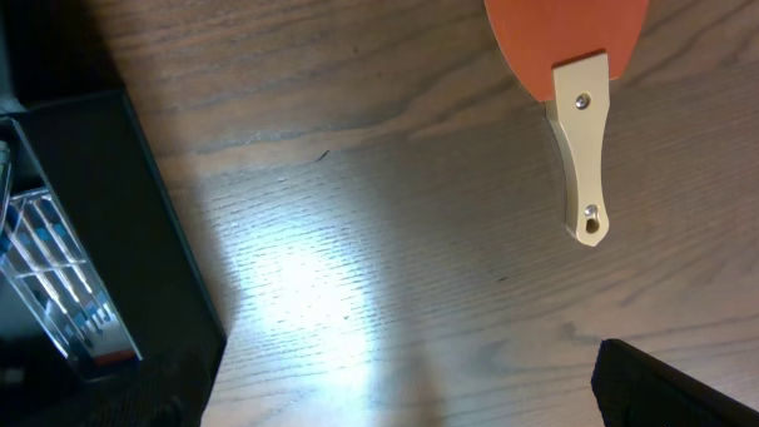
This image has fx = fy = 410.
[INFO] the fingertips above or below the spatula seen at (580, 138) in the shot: below
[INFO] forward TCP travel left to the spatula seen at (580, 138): 7.1 in
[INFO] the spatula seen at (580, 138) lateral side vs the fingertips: right
